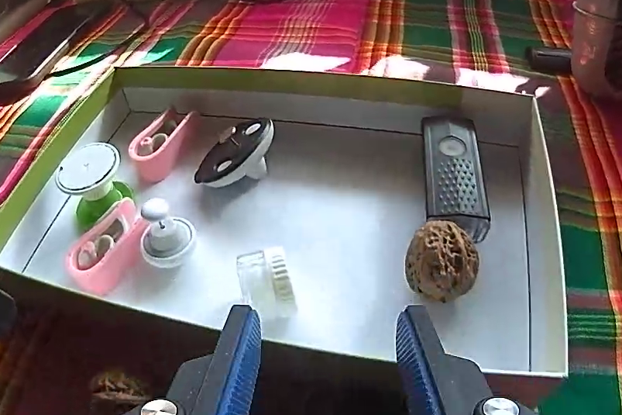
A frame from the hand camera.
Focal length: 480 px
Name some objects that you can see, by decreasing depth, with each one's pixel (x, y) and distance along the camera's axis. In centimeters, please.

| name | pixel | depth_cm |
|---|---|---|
| pink plastic toy | [155, 150] | 25.1 |
| black and white top | [240, 153] | 22.5 |
| gray remote control | [455, 192] | 19.5 |
| white spinning top | [167, 241] | 19.5 |
| pink plastic toy | [97, 262] | 19.5 |
| clear plastic cap | [264, 275] | 17.1 |

